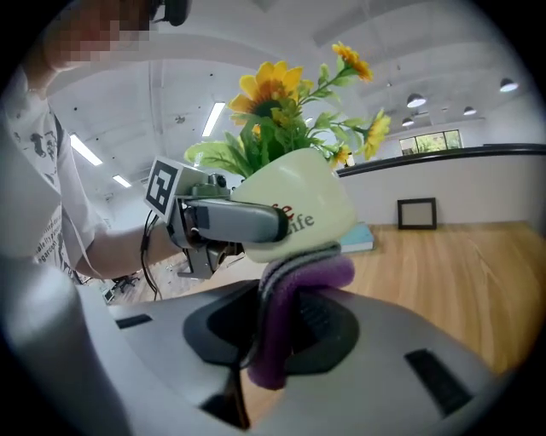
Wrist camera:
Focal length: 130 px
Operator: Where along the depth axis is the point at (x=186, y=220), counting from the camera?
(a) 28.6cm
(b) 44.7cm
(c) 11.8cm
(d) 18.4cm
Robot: (c) 11.8cm
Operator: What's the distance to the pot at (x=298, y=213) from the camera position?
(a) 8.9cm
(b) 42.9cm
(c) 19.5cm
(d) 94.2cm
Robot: (a) 8.9cm
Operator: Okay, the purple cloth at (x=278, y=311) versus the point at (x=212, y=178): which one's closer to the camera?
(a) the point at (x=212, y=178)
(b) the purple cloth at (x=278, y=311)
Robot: (b) the purple cloth at (x=278, y=311)
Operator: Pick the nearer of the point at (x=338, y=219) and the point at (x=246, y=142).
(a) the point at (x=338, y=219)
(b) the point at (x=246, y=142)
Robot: (a) the point at (x=338, y=219)
